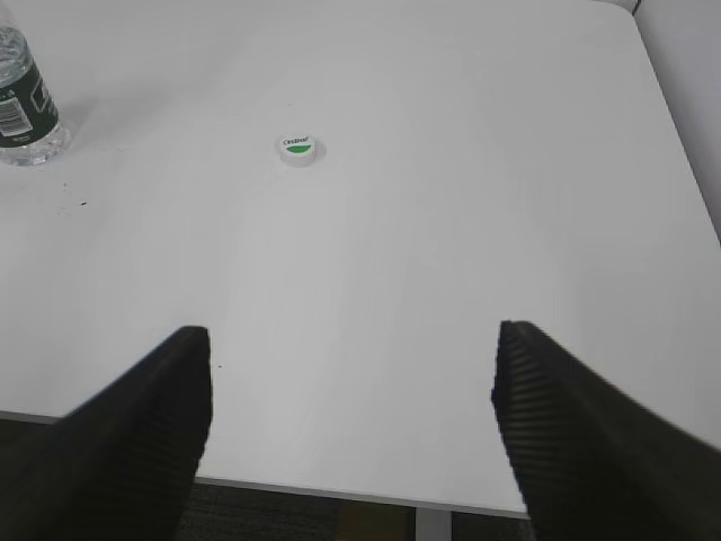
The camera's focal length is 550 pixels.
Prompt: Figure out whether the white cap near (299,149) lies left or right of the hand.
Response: Left, as far as I can tell.

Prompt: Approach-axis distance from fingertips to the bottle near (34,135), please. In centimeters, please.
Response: The bottle near (34,135): 33.0 cm.

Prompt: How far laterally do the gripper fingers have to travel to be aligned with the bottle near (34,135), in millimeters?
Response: 240 mm to the left, roughly.

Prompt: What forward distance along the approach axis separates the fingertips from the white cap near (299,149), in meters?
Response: Roughly 0.357 m.

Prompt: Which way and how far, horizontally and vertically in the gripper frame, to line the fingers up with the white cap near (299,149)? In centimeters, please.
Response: Shift 4.2 cm to the left and 4.1 cm down.

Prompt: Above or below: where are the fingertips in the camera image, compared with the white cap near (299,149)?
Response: In the camera image, the fingertips are below the white cap near (299,149).

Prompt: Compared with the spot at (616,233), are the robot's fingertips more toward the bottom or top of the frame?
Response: The robot's fingertips are nearer the bottom of the frame than the spot at (616,233).

